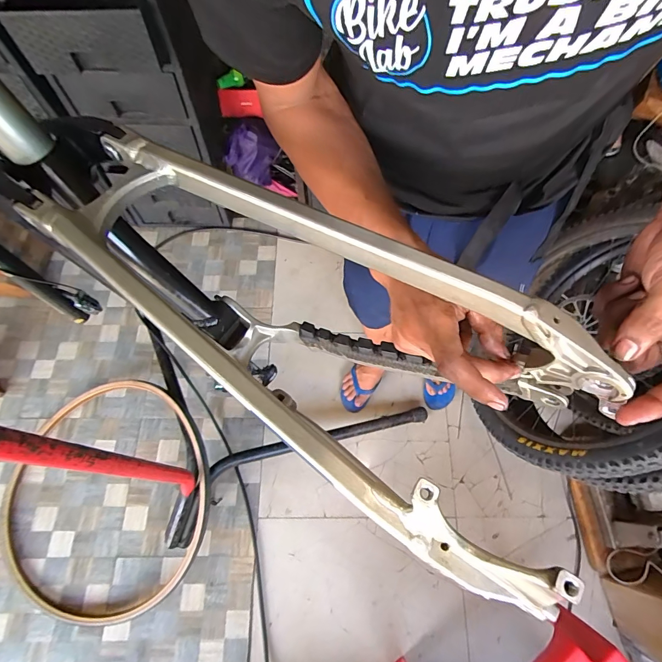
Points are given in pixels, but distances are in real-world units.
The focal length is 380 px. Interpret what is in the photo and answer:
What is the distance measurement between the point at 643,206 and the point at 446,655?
128.6 centimetres

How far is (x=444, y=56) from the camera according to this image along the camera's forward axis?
0.230 meters

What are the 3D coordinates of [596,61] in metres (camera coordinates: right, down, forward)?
(0.162, -0.164, 0.231)

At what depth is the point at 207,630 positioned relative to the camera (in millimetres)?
994

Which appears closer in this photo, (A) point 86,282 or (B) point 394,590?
(B) point 394,590

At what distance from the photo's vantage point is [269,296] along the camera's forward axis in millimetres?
1384

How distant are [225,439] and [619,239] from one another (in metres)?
1.278

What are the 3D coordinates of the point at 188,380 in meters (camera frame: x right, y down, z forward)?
(-0.470, 0.166, 1.262)

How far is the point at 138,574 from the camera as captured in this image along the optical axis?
1.045m

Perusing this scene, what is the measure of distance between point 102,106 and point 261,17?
99.2 centimetres

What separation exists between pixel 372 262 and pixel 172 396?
3.440 feet

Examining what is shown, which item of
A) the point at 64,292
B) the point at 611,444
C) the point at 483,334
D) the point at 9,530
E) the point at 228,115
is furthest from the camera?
the point at 228,115

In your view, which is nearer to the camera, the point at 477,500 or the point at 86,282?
the point at 477,500

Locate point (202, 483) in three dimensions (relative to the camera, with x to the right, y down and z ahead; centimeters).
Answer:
(-34.8, 41.5, 102.3)

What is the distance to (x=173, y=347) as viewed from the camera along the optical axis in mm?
1286

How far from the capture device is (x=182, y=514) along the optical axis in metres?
1.031

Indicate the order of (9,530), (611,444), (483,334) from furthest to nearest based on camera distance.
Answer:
(9,530) → (611,444) → (483,334)

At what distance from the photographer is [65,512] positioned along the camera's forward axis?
1105 millimetres

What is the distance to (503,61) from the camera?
0.752ft

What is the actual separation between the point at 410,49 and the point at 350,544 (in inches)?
45.29

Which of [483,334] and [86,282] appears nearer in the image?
[483,334]

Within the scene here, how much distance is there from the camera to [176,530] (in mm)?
1030

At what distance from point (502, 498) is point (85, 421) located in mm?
1321
